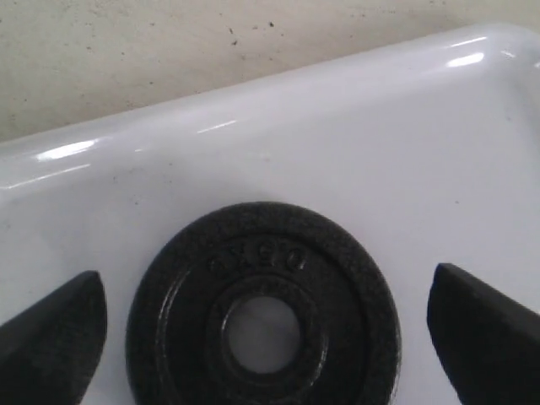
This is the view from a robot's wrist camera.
State the lateral offset of the round matte-black plate at pixel (342, 287) with respect to the gripper tips. (in mm) Reply in plain English. 24 mm right or so.
Determine if the end effector, advanced 40 mm along its pointing direction, would still be short of the round matte-black plate at pixel (342, 287). no
